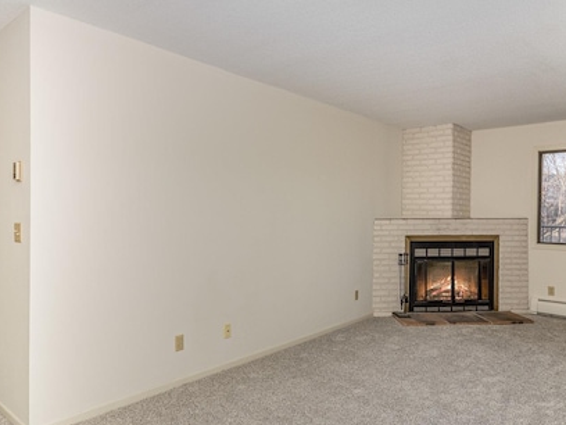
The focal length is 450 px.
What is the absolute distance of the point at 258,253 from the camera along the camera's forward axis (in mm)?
3930

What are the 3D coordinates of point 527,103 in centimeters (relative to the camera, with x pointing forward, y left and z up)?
(448, -249, 111)

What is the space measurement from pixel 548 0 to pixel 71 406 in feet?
11.4

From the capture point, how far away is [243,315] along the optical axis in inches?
149

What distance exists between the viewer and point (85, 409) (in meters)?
2.79

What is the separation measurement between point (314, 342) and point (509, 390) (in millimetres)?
1771

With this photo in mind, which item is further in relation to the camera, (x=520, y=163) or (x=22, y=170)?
(x=520, y=163)

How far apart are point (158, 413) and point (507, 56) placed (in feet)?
10.9

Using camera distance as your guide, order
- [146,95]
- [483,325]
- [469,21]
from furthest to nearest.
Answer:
[483,325]
[146,95]
[469,21]

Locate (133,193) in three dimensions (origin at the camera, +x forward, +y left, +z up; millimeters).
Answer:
(3004, 982, 126)

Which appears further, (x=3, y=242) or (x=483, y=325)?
(x=483, y=325)

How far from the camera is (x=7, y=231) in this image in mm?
2778

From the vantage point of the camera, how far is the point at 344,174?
16.2 feet

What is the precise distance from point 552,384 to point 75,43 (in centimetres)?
398

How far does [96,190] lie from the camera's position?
2817 millimetres

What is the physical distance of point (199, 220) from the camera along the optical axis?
342 cm

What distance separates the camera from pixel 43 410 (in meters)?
2.61

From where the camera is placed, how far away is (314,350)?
410cm

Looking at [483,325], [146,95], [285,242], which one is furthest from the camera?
[483,325]

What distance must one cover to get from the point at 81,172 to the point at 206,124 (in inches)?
40.9

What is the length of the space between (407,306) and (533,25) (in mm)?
3690

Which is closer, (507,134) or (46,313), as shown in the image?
(46,313)

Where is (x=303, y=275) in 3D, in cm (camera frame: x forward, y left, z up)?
(442, -20, -61)
